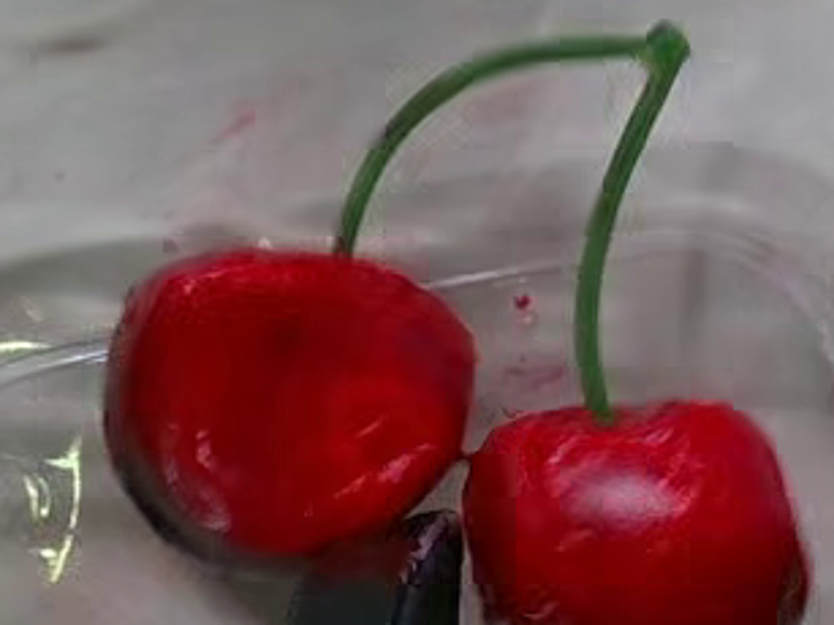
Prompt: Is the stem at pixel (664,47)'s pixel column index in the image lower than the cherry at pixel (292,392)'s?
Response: no

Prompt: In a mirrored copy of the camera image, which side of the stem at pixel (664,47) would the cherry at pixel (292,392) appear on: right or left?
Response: right

